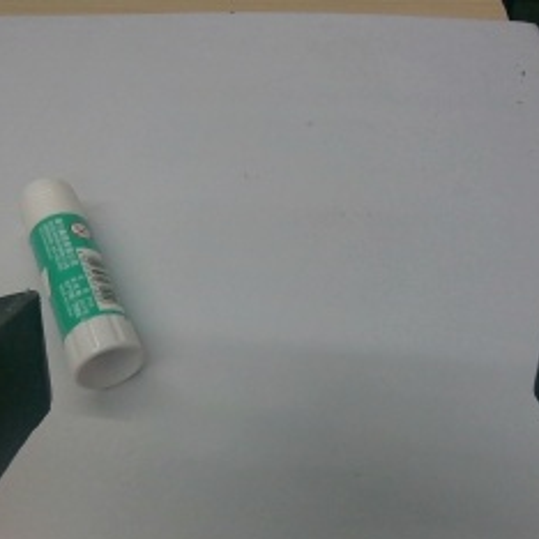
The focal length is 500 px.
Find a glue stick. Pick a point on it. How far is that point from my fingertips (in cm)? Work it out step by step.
Where the fingertips would meet: pixel (282, 304), depth ≈ 11.2 cm
Glue stick: pixel (79, 282), depth ≈ 18.3 cm
Ahead = object depth - fingertip depth = 18.3 - 11.2 = 7.1 cm
Right of the fingertips ≈ -6.8 cm
Down from the fingertips ≈ -0.4 cm
Total distance = sqrt(ahead^2 + right^2 + down^2) = sqrt(7.1^2 + (-6.8)^2 + (-0.4)^2) = 9.8 cm
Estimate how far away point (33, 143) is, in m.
0.275
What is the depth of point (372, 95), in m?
0.278
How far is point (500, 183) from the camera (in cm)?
23.1
